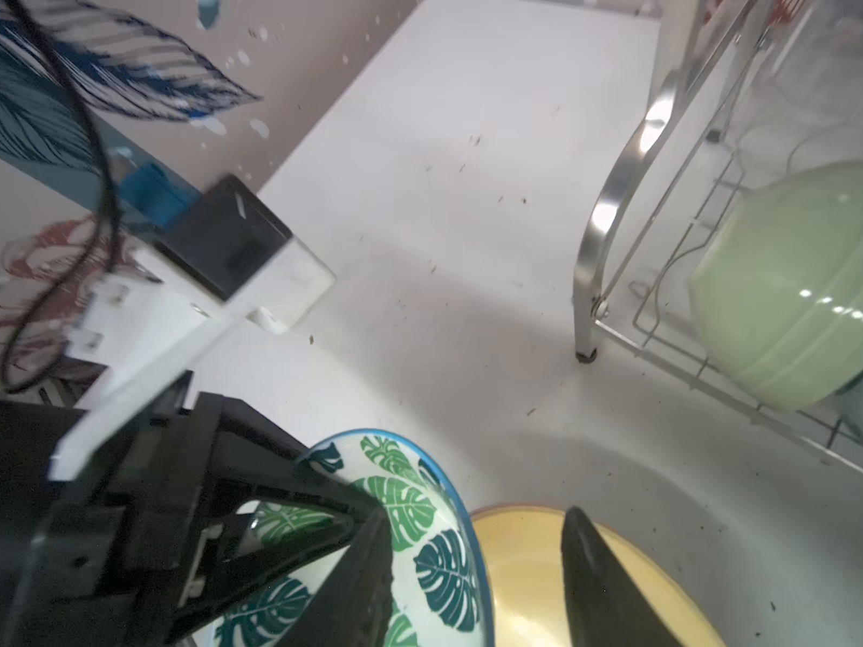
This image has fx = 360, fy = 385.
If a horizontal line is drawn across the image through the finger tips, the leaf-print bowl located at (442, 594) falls below it.
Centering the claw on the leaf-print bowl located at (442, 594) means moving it 1.4 cm to the left and 7.6 cm down.
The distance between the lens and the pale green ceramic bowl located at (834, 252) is 13.5 cm.
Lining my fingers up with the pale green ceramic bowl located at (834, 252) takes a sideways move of 13.4 cm to the right.
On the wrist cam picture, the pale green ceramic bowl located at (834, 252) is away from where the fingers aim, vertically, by 4.7 cm up.
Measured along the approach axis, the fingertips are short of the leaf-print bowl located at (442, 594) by 2.5 cm.
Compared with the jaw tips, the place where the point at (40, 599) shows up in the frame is lower.
